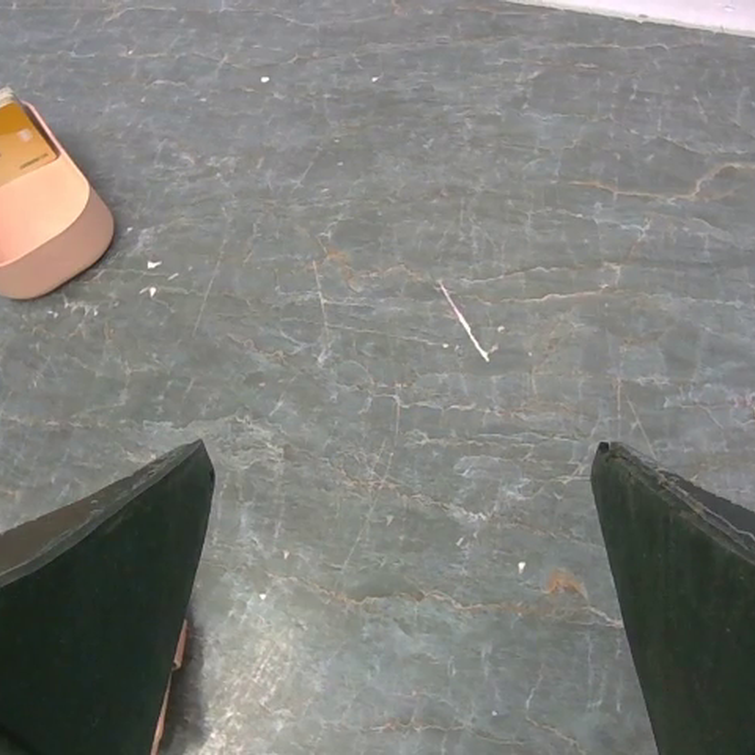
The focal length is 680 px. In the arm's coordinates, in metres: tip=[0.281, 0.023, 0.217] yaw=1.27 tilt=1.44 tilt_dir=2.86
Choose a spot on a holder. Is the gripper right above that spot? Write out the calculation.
Holder: pixel (33, 252)
Where the gripper would land: (466, 639)
Offset right in the image ≈ -0.276 m
Offset up in the image ≈ 0.247 m
Image right, in the arm's axes = (cos(yaw), sin(yaw)) = (cos(1.27), sin(1.27)) = (0.296, 0.955)
Image up, in the arm's axes = (-sin(yaw), cos(yaw)) = (-0.955, 0.296)
Move = offset right × image right + offset up × image up = -0.276 × (0.296, 0.955) + 0.247 × (-0.955, 0.296) = (-0.318, -0.190) m
New position = tip + move = (0.281, 0.023) + (-0.318, -0.190) = (-0.037, -0.167) m
Distance to move = √((-0.318)² + (-0.190)²) = 0.370 m
Lined up (within 0.02 m)? 0.370 ≥ 0.02, so no
